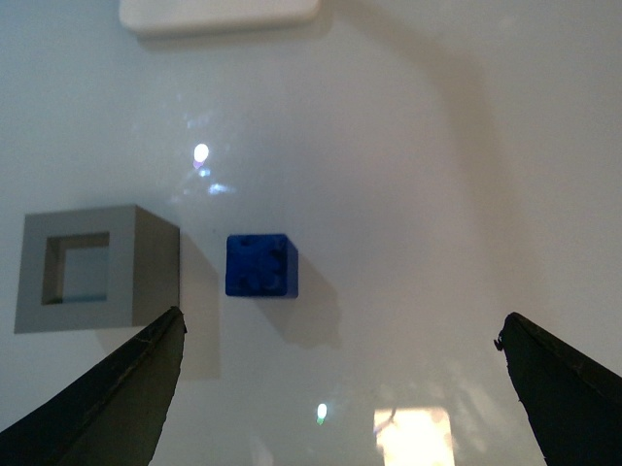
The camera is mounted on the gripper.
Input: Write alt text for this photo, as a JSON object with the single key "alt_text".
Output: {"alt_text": "A small dark blue block and a grey box with a square opening on a pale, shiny surface, with black gripper fingers at the lower corners."}
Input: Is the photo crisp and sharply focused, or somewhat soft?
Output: The photo is somewhat soft and blurry rather than crisp.
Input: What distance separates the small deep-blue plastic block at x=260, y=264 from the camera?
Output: 27.8 cm
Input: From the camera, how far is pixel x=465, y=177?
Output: 36.5 cm
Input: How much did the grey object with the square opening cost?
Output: The photo can't show what it cost, so I can't tell.
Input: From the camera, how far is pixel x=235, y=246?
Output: 28.1 cm
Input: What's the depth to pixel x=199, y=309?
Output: 35.0 cm
